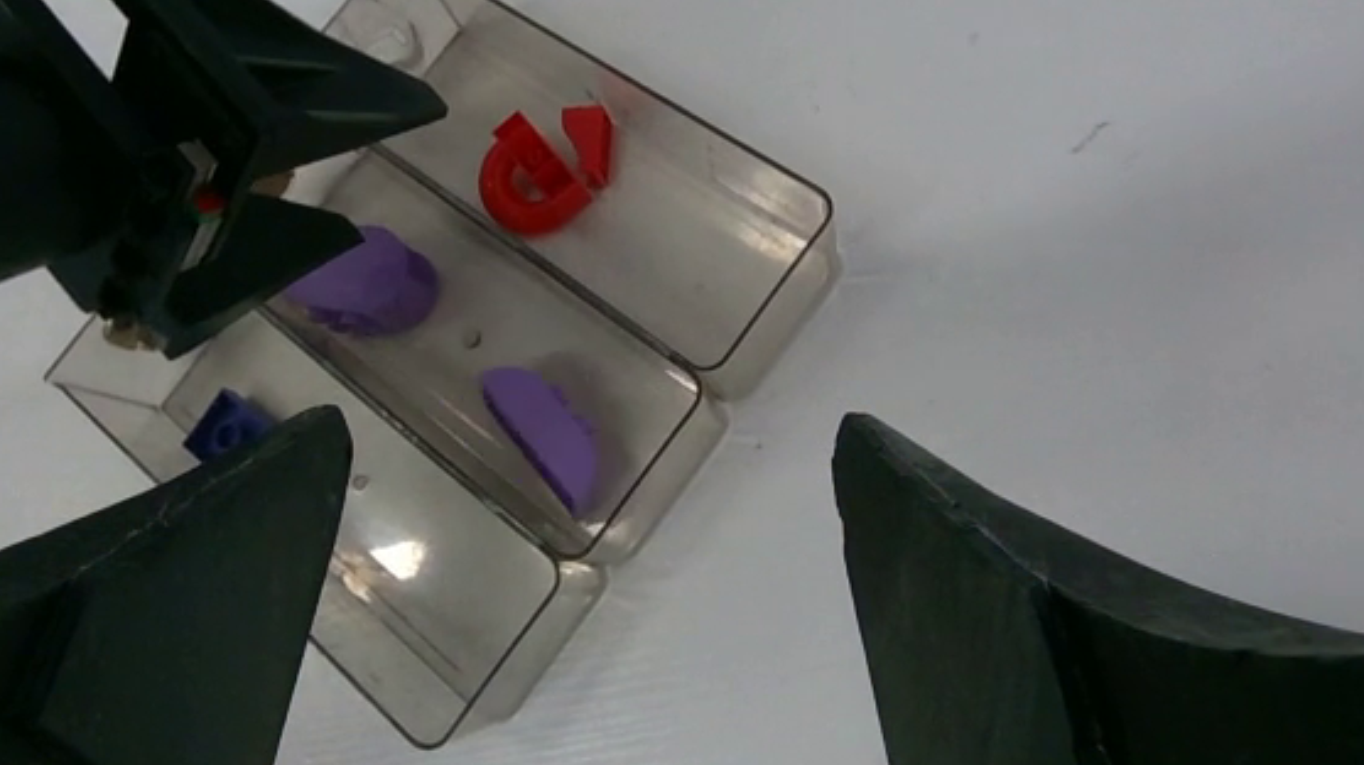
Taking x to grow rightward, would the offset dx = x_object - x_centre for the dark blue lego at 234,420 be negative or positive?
negative
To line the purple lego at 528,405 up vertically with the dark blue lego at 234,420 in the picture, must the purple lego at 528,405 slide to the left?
yes
